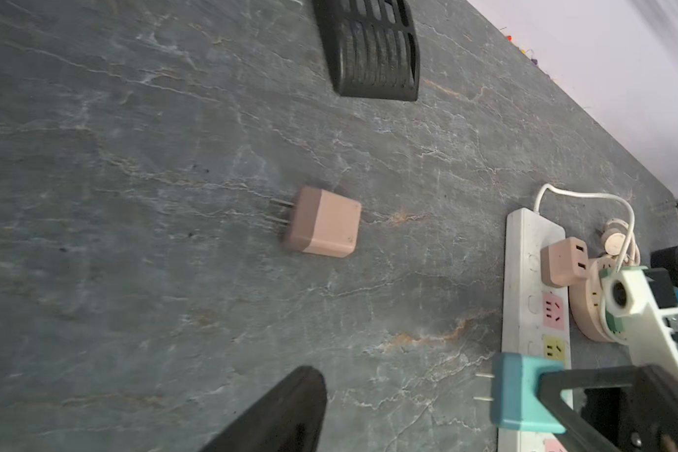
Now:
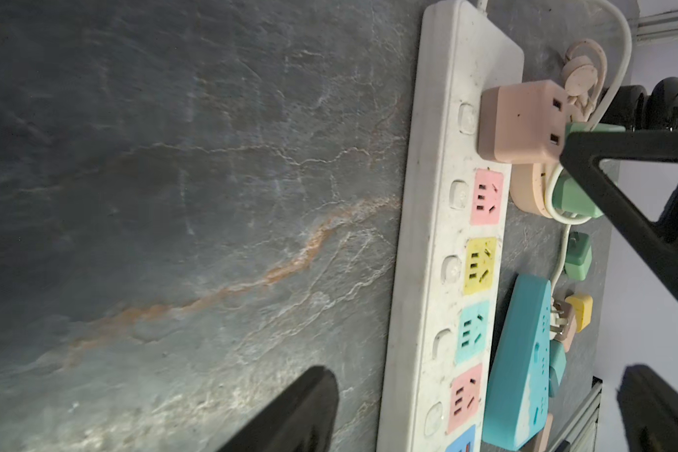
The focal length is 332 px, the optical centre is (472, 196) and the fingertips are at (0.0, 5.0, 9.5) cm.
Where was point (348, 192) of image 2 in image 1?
[476, 302]
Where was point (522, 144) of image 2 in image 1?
[564, 271]
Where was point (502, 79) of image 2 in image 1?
[551, 241]
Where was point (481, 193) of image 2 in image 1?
[548, 307]
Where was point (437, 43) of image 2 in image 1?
[514, 228]
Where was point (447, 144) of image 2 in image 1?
[523, 276]
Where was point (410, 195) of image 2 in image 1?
[506, 307]
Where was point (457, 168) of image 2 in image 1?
[531, 289]
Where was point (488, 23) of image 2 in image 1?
[540, 217]
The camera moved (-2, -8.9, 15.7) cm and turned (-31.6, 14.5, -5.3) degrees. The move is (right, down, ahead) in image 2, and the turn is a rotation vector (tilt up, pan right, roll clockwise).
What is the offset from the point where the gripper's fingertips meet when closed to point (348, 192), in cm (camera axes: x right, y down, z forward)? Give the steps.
Match in image 1: (476, 302)
Lens distortion: small, but non-square pixels can throw off triangulation
Depth ≈ 16.7 cm
Right of the camera = (x - centre x) × depth / focal length = (348 - 472) × 16.7 / 332 = -6.2 cm
Down from the camera = (y - centre y) × depth / focal length = (192 - 196) × 16.7 / 332 = -0.2 cm
Offset = (right, down, depth) - fingertips = (-6.2, -0.2, 16.7) - (0.0, 5.0, 9.5) = (-6.2, -5.2, 7.2) cm
Between the fingers? no
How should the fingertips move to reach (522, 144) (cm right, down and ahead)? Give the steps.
Match in image 1: (564, 271)
Lens distortion: small, but non-square pixels can throw off triangulation
Depth ≈ 18.0 cm
Right of the camera ≈ 2.7 cm
Down from the camera ≈ -2.6 cm
Offset = (right, down, depth) - fingertips = (2.7, -2.6, 18.0) - (0.0, 5.0, 9.5) = (2.7, -7.6, 8.5) cm
Between the fingers? no
